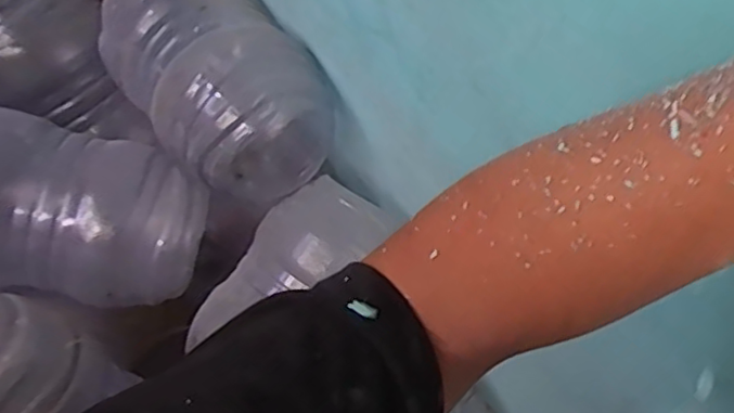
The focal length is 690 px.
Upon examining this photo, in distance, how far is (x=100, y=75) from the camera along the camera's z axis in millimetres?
1148

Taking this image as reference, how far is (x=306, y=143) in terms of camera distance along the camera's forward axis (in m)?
1.063

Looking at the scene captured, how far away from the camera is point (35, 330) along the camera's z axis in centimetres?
82.8

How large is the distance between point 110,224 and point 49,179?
11.6cm

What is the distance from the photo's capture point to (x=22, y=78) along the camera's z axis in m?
1.156

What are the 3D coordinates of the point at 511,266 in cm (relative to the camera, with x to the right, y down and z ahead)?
(5.3, 2.2, 24.5)

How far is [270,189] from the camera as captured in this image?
108.7 cm

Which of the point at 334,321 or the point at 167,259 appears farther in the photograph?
the point at 167,259

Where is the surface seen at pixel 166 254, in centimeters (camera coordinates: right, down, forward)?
(-29.1, 7.1, 104.4)

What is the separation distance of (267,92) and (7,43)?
1.421 ft

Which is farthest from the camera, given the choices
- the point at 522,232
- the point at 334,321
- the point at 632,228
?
the point at 334,321

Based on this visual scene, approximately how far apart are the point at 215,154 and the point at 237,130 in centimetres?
4.4

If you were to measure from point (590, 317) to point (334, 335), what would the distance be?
0.099 metres

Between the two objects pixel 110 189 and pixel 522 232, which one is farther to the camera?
pixel 110 189

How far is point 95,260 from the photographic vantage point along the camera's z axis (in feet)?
3.288

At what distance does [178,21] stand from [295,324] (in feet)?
2.593

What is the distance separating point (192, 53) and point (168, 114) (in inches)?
3.70

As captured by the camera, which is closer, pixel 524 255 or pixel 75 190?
pixel 524 255

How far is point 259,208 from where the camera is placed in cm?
107.9

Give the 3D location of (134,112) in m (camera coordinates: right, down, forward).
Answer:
(-0.372, -0.152, 1.167)

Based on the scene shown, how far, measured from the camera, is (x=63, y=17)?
111.6 cm

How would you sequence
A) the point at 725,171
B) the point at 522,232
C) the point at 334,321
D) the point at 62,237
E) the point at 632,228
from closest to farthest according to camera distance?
the point at 725,171
the point at 632,228
the point at 522,232
the point at 334,321
the point at 62,237

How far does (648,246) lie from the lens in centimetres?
22.1
